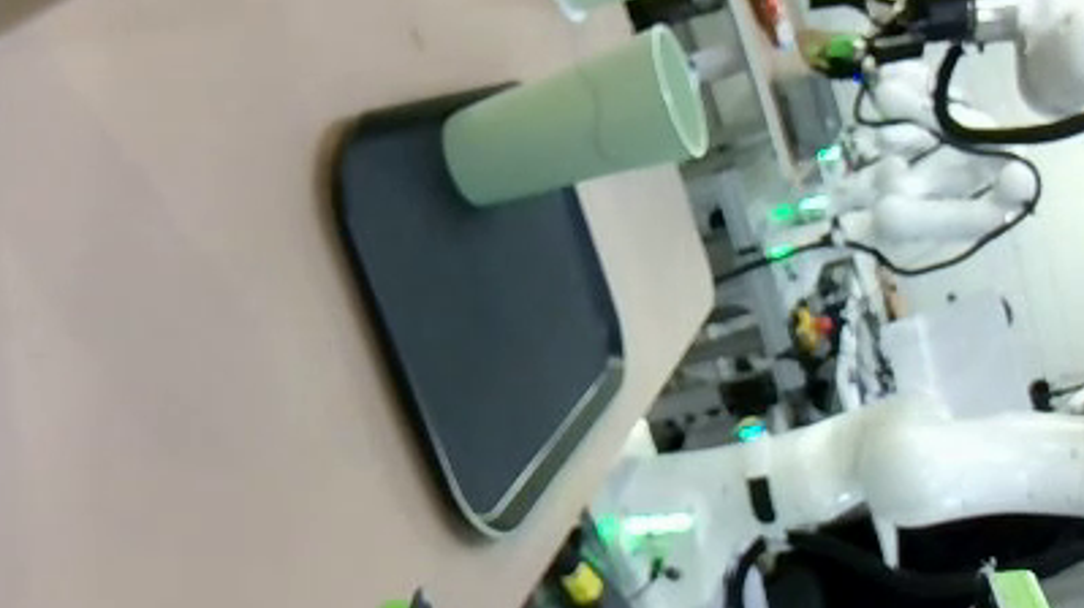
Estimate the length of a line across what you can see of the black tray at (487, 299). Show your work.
True span ≈ 26.3 cm
Edge pixels: (415, 103), (556, 473)
Span in the image = √((556 - 415)² + (473 - 103)²) = 396 px
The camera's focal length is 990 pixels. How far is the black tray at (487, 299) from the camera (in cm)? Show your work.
Depth = focal length × true span / span in the image = 990 × 26.3 / 396 = 65.8 cm
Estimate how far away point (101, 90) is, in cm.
36.6
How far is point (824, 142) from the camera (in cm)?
251.9
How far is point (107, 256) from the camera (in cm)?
35.1
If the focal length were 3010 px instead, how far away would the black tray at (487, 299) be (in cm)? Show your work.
Depth = focal length × true span / span in the image = 3010 × 26.3 / 396 = 199.9 cm
